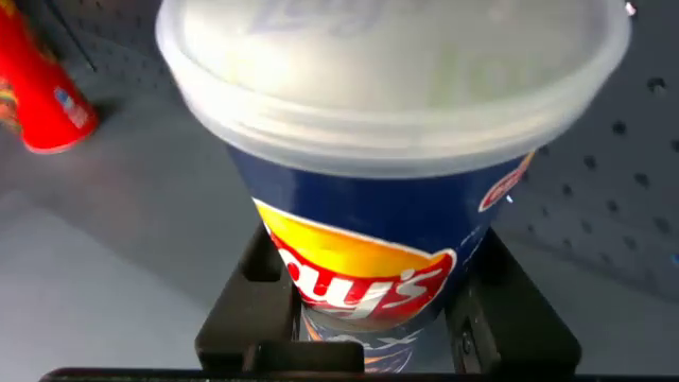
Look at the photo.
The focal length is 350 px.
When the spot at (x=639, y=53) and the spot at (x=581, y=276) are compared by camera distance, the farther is the spot at (x=581, y=276).
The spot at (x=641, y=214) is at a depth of 20.4 cm.
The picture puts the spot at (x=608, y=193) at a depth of 20.6 cm.
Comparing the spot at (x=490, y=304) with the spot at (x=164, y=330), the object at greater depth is the spot at (x=164, y=330).
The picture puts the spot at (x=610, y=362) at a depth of 21.0 cm.
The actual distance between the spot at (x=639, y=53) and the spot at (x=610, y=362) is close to 17.6 cm.
